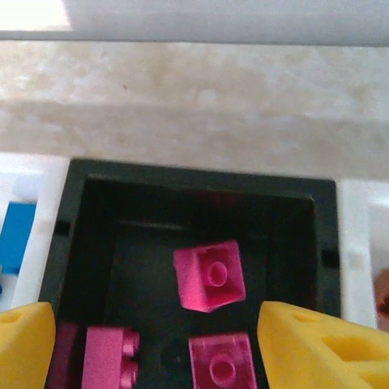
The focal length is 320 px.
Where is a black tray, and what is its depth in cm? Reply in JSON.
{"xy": [195, 174], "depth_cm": 14.4}
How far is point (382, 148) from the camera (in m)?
0.221
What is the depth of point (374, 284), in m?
0.179
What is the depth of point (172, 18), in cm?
26.0
